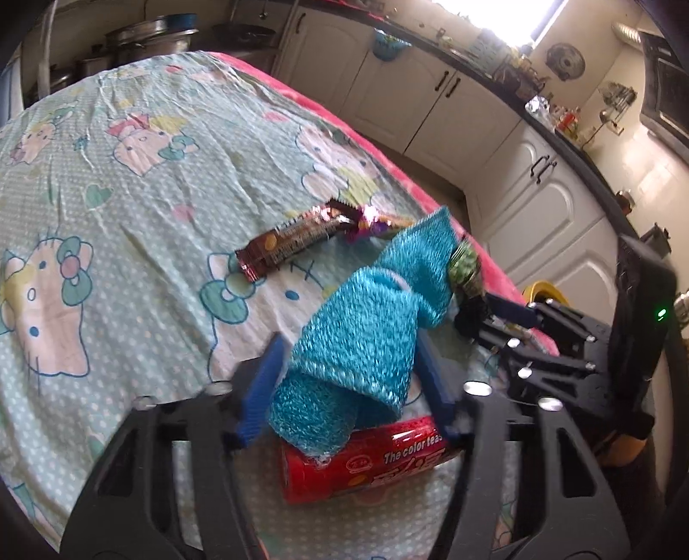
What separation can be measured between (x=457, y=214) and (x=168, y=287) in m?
1.499

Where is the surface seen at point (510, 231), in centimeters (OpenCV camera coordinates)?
(65.7, -16.7, 89.3)

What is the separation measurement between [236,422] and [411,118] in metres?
1.455

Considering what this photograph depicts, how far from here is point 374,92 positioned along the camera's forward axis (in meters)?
1.112

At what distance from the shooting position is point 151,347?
10.2 centimetres

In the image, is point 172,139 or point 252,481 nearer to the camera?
point 252,481

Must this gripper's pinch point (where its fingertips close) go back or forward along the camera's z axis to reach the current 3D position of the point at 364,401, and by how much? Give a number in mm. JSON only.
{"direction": "back", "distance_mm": 41}

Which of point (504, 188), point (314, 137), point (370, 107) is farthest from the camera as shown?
point (370, 107)

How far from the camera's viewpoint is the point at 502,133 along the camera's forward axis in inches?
41.77

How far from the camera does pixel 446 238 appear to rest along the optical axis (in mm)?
167

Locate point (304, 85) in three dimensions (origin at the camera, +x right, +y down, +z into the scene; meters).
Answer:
(-0.209, -1.010, 1.151)

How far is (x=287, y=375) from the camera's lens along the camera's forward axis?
0.095 metres

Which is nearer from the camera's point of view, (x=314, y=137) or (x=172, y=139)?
(x=172, y=139)

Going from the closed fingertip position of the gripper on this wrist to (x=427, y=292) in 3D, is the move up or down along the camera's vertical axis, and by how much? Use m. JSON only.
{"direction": "up", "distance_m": 0.024}

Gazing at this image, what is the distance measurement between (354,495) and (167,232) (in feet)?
0.592

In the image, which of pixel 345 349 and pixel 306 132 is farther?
pixel 306 132

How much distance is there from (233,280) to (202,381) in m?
0.059

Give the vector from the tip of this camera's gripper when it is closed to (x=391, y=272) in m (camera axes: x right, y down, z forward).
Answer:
(0.025, -0.036, 0.003)

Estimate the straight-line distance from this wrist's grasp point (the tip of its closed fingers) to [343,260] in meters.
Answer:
0.064

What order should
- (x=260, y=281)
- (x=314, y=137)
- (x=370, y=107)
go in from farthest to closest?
(x=370, y=107) > (x=314, y=137) > (x=260, y=281)

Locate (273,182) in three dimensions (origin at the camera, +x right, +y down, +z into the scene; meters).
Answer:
(-0.053, -0.069, 0.188)

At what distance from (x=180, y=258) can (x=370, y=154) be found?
0.666 ft

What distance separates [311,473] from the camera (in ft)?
0.253

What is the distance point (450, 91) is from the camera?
994 mm

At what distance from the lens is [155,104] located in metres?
0.192

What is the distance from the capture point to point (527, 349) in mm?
132

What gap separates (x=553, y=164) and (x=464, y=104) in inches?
22.29
